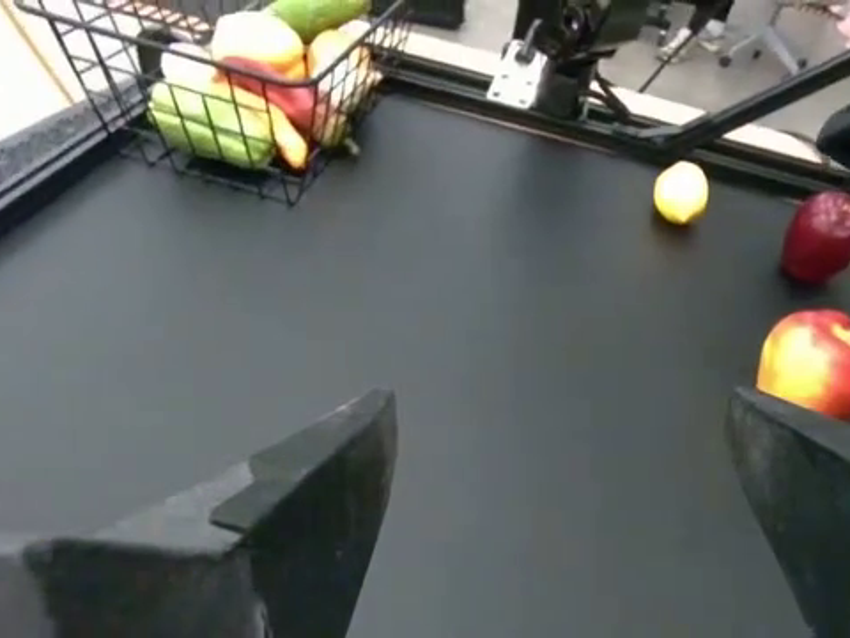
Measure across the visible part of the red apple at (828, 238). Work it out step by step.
Actual size ≈ 8.7 cm
Edges: (808, 283), (849, 193)
Size in the image = √((849 - 808)² + (283 - 193)²) = 99 px
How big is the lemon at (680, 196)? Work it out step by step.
Actual size ≈ 6.4 cm
Edges: (680, 162), (680, 224)
Size in the image = 224 - 162 = 62 px
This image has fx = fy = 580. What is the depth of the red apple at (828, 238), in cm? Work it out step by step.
Distance from the camera = focal length · actual size / size in the image = 580 · 8.7 / 99 = 51.0 cm
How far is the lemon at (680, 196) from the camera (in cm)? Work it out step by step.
Distance from the camera = focal length · actual size / size in the image = 580 · 6.4 / 62 = 59.9 cm
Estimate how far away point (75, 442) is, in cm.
31.5
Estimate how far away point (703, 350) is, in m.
0.46
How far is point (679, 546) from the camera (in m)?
0.34
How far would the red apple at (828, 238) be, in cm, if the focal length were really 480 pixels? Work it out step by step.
Distance from the camera = focal length · actual size / size in the image = 480 · 8.7 / 99 = 42.2 cm
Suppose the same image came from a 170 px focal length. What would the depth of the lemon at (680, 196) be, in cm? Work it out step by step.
Distance from the camera = focal length · actual size / size in the image = 170 · 6.4 / 62 = 17.5 cm
